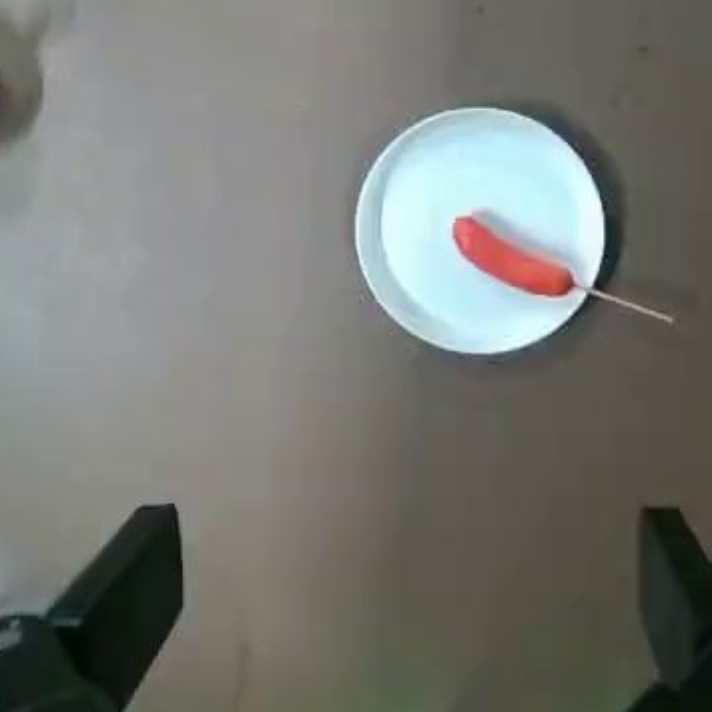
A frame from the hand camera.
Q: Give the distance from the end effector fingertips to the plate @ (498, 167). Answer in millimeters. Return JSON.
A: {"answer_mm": 437}
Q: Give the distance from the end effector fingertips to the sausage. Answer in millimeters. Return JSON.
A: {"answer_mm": 418}
